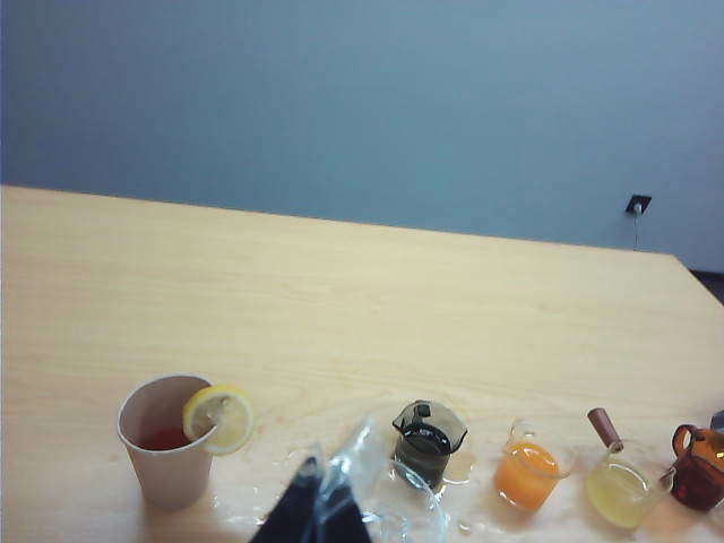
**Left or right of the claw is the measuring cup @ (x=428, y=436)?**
Right.

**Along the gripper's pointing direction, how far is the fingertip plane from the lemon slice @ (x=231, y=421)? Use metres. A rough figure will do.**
About 0.22m.

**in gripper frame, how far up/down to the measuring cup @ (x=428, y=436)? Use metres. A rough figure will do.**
Down: 0.27m.

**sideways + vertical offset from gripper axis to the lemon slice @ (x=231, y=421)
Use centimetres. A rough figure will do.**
Left: 10cm, down: 21cm.

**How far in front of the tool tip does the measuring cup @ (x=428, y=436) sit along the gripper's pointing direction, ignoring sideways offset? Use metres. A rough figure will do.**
About 0.27m.

